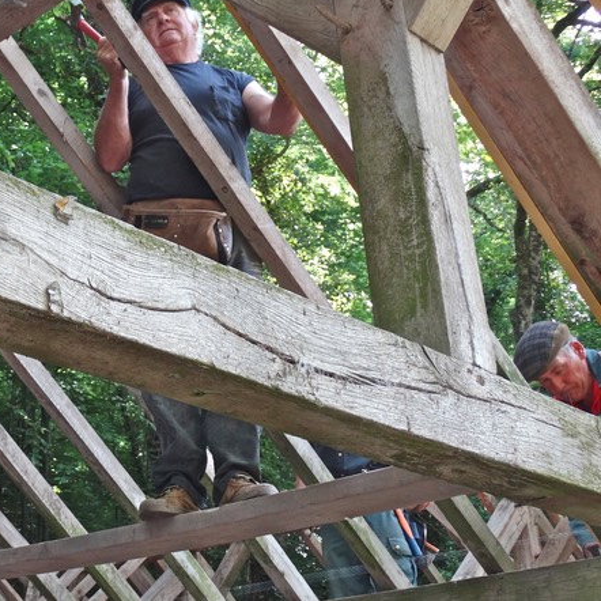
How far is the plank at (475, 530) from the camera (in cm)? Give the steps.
Endpoints: (450, 499), (502, 572)
Physical size ~ 31.2 cm
Size in the image = sqrt((502 - 450)**2 + (572 - 499)**2) = 90 px
Focal length ~ 1240 px
Distance from the camera = focal length * physical size / size in the image = 1240 * 31.2 / 90 = 429.9 cm
